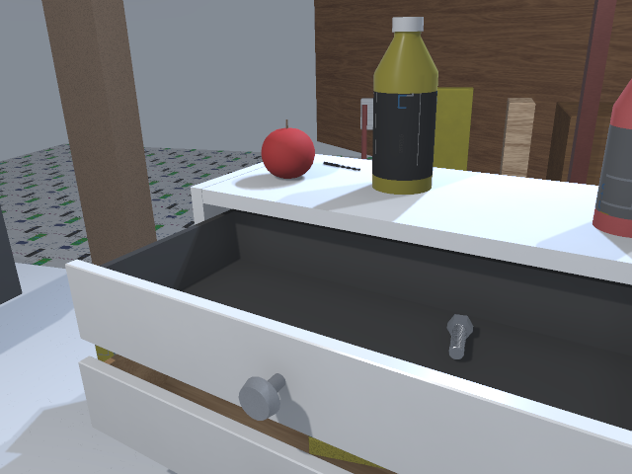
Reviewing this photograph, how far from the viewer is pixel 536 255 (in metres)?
0.413

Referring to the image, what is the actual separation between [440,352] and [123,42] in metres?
1.964

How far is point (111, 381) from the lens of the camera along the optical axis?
456 millimetres

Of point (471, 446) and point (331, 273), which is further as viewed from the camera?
point (331, 273)

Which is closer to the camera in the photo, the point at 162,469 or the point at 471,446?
the point at 471,446

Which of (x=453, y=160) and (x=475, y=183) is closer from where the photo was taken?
(x=475, y=183)

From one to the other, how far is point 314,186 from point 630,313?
32.3cm

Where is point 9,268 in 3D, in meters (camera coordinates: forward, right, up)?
(0.795, -0.460, -0.047)

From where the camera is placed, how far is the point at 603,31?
1.662 m

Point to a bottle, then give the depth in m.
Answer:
(404,113), 0.518 m

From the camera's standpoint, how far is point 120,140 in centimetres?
204.3

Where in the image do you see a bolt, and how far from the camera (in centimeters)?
[458,335], 43.6 centimeters

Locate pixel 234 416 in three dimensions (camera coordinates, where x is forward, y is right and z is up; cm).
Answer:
(51.0, -7.9, -17.3)

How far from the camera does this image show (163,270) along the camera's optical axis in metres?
0.532

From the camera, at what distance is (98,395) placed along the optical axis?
0.476 m

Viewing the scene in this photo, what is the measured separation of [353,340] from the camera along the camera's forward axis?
45.9 cm

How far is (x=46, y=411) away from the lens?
0.695 metres

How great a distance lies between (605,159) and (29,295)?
98.6 cm

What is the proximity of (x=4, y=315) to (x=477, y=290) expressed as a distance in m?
0.838
